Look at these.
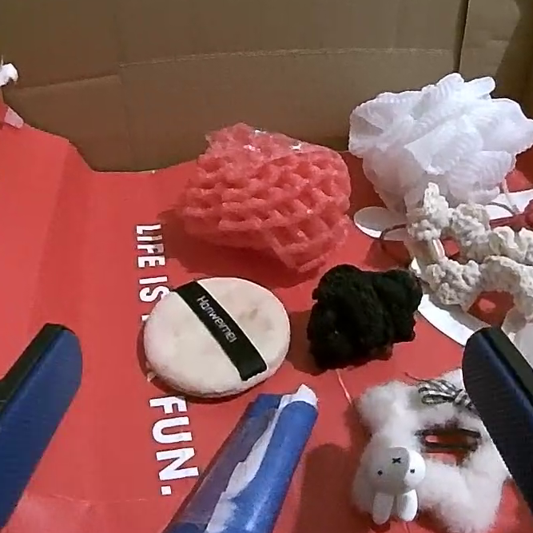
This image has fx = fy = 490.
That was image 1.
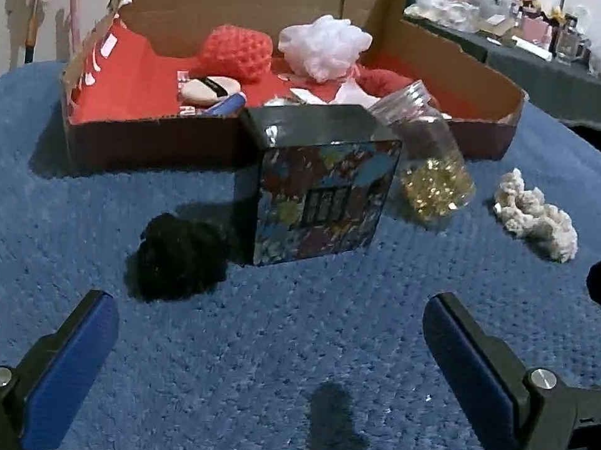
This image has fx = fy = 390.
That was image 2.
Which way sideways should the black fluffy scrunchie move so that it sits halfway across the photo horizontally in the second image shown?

right

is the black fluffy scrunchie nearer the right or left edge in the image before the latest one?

right

